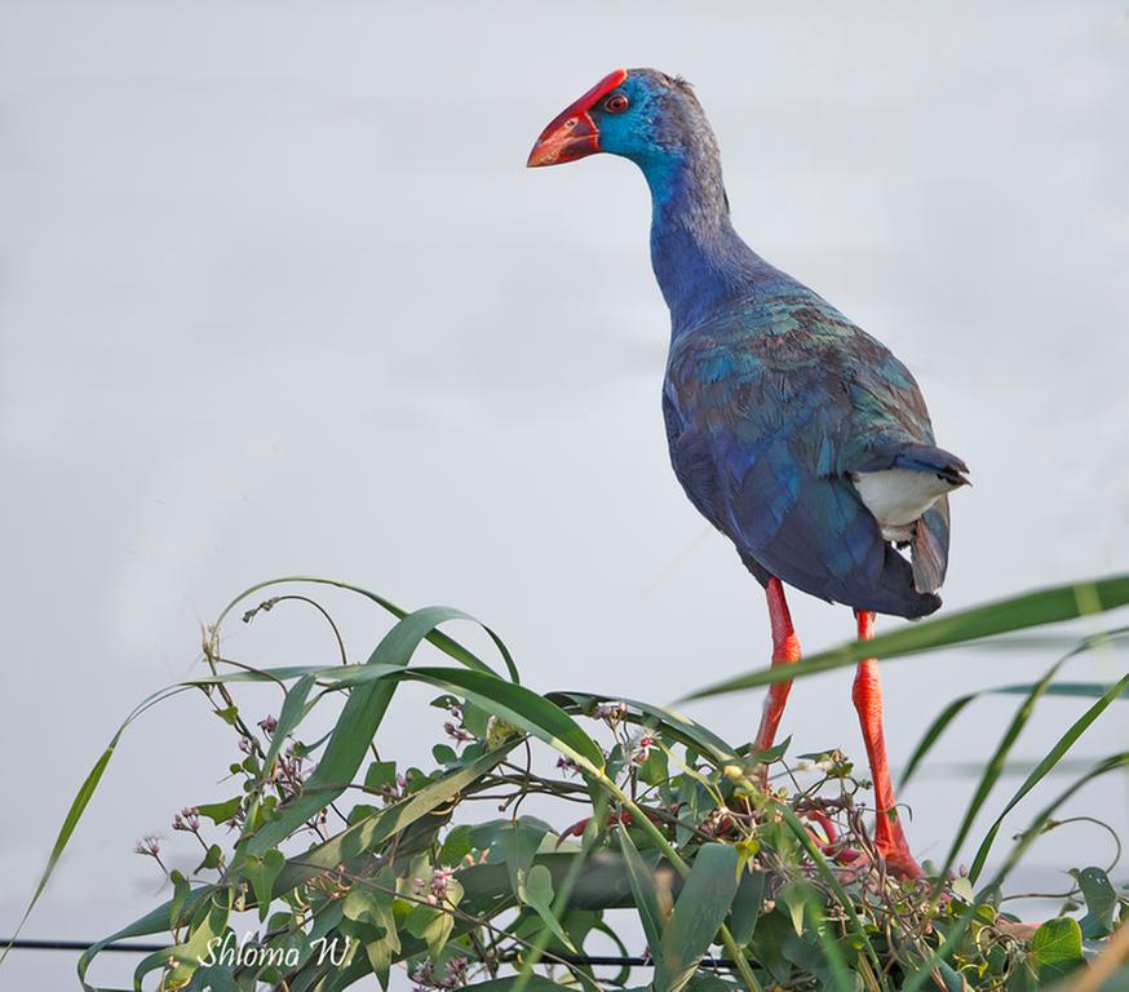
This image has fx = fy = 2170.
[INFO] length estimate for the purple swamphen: 430 mm
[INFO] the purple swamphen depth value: 1082 mm
